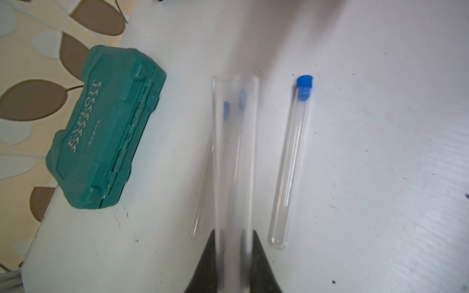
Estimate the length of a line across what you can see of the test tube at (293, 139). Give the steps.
Physical size ≈ 16.4 cm
Edge pixels: (275, 248), (305, 75)
Size in the image = √((305 - 275)² + (248 - 75)²) = 176 px
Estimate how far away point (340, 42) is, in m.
0.168
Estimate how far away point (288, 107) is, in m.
0.178
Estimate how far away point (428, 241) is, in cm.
11.7
